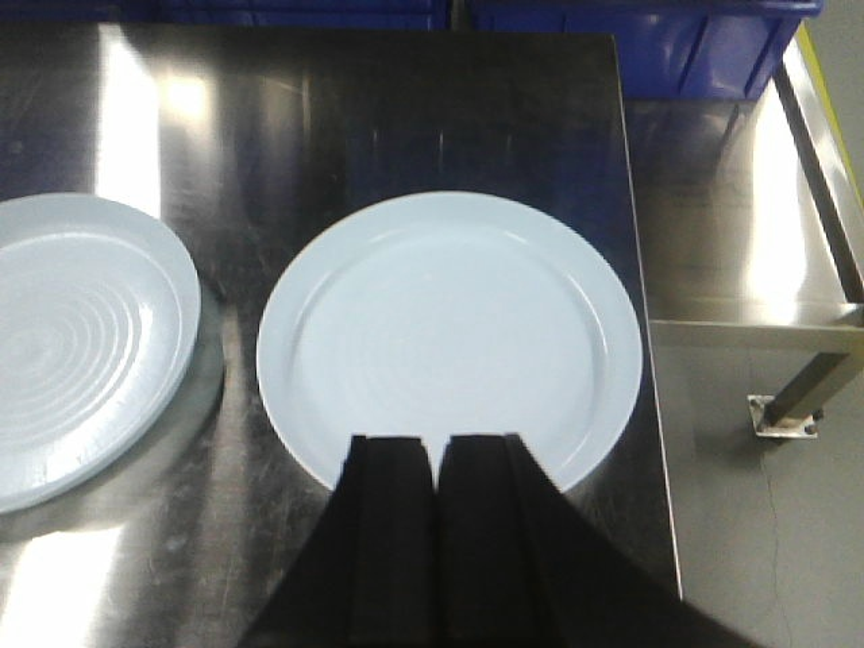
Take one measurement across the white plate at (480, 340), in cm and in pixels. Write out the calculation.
Real size ≈ 18.4 cm
Endpoints: (258, 338), (640, 342)
Size in the image = sqrt((640 - 258)^2 + (342 - 338)^2) = 382 px
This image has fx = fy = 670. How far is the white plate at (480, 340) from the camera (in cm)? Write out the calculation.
Depth = focal length * real size / size in the image = 670 * 18.4 / 382 = 32.3 cm
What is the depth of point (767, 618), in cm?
99.5
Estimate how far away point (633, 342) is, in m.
0.32
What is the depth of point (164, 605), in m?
0.28
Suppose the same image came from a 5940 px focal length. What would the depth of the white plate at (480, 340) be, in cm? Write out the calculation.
Depth = focal length * real size / size in the image = 5940 * 18.4 / 382 = 286.1 cm
